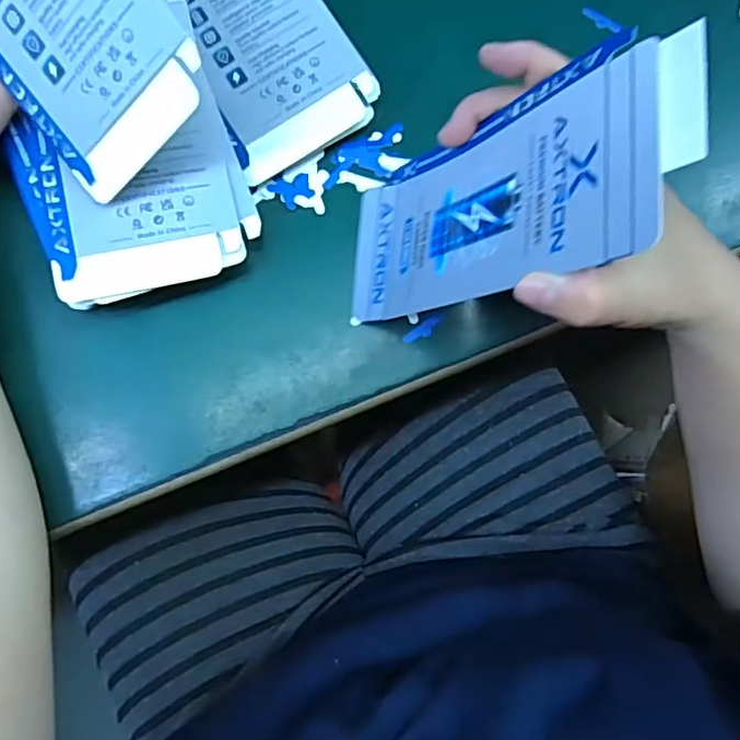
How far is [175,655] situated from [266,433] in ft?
0.658

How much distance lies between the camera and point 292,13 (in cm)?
33.3

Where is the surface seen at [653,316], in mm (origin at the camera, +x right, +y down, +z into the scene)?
(114, -22, 252)

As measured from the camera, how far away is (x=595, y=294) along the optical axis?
227 millimetres

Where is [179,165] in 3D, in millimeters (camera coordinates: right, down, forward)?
(-96, -103, 314)

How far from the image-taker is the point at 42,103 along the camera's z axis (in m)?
0.286

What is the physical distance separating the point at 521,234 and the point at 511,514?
242 mm

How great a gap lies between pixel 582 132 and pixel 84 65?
0.214 m

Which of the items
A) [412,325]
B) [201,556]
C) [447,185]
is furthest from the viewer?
[201,556]

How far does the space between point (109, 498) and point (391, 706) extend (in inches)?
6.57

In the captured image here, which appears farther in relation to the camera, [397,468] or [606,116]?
[397,468]

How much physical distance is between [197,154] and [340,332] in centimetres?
11.7

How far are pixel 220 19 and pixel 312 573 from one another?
36.5cm

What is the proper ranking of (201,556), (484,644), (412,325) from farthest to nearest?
1. (201,556)
2. (412,325)
3. (484,644)

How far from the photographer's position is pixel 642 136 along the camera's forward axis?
208 millimetres

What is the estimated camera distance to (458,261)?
287 millimetres

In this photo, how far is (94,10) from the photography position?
0.862 ft

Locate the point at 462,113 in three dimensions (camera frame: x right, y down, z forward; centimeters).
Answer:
(4.4, -12.1, 29.1)

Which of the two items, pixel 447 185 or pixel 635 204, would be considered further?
pixel 447 185

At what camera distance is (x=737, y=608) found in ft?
1.102

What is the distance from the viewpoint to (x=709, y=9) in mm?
384

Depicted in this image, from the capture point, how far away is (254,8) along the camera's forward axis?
1.096 feet

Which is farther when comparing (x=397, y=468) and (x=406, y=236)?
(x=397, y=468)
